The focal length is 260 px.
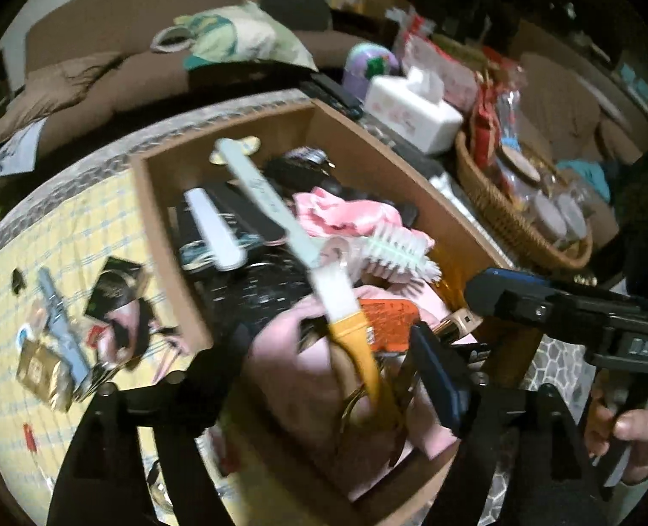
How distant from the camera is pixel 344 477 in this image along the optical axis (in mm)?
132

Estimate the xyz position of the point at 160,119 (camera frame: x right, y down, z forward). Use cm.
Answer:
(-56.4, -48.9, 67.3)

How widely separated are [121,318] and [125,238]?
124mm

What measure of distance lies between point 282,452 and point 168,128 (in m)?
0.49

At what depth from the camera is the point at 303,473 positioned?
102mm

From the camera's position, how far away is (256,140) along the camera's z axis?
28.2 centimetres

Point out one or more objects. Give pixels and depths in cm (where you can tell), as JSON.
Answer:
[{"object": "sofa", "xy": [95, 67]}, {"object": "tissue box", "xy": [411, 110], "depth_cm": 36.0}, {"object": "cardboard box", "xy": [166, 254], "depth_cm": 15.0}]

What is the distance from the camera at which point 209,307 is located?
0.17m

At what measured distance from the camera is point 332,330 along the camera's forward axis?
0.15m

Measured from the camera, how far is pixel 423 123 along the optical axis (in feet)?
1.18

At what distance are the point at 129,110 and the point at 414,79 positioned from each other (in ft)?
2.77

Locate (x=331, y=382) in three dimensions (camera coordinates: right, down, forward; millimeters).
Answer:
(5, 77, 156)

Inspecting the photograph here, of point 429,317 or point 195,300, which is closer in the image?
point 195,300

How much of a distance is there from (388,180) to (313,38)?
1.14 metres

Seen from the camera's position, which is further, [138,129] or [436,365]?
[138,129]

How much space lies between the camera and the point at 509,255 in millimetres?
313

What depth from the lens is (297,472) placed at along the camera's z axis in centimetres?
10.0

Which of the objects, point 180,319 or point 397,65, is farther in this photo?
point 397,65
